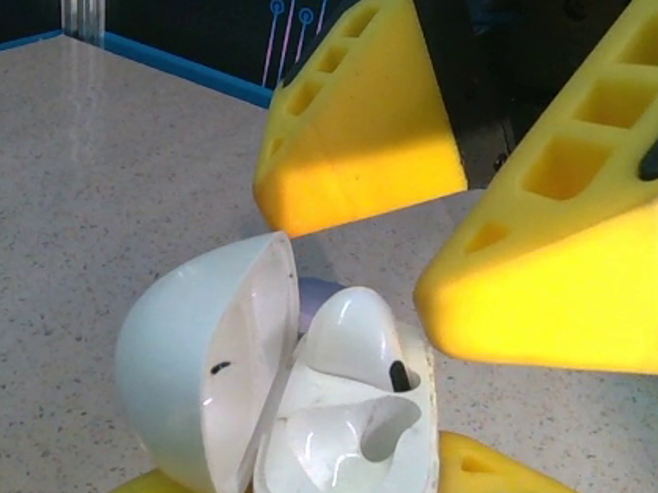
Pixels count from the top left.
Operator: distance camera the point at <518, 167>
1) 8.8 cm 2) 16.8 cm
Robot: 1
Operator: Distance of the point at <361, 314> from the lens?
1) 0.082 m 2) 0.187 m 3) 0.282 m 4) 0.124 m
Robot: 1
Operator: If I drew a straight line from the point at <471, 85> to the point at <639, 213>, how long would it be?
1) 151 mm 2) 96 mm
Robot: 2
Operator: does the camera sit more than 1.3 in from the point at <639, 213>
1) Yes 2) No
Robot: 1
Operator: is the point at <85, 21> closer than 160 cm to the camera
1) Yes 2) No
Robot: 1
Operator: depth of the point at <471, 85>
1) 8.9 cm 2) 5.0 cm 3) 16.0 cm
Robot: 3
